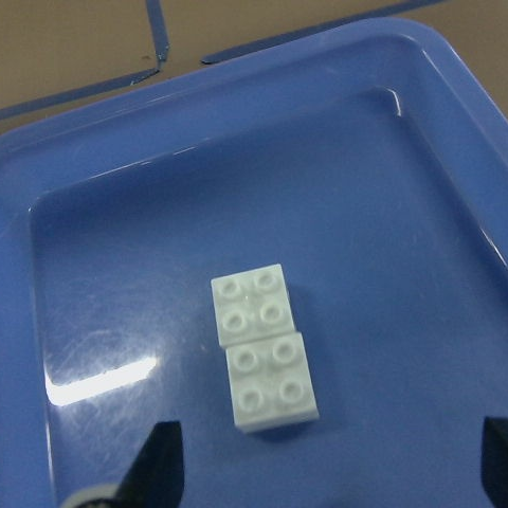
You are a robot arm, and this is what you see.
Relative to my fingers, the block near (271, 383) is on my left.
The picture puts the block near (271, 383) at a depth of 192 millimeters.
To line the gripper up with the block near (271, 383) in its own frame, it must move 5 millimeters up.
